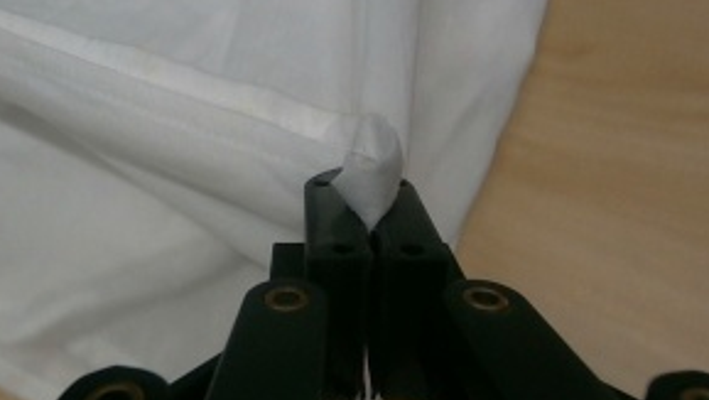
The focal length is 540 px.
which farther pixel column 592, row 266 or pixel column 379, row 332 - pixel column 592, row 266
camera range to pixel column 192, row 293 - 17.4 centimetres
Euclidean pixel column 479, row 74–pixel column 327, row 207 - 15.5 centimetres
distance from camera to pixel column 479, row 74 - 23.0 centimetres
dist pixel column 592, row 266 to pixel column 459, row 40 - 11.1 centimetres
